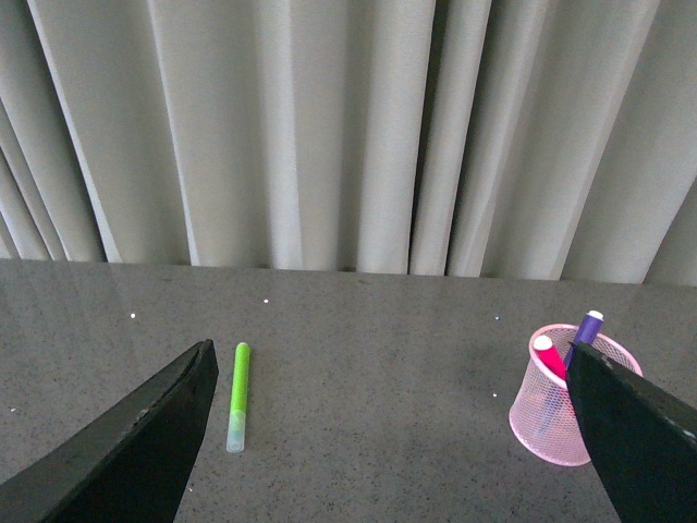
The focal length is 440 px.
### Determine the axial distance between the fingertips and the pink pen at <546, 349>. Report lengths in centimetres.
22.1

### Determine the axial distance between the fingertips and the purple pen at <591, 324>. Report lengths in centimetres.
22.7

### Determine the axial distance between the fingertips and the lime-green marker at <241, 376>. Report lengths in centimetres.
25.9

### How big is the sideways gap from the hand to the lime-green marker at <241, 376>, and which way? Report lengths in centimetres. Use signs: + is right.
-12.0

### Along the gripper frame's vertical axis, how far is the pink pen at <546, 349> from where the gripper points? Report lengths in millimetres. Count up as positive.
-187

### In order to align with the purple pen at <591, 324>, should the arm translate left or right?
right

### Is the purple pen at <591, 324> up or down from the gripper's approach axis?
down

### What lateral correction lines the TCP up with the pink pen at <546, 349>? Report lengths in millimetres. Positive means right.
168

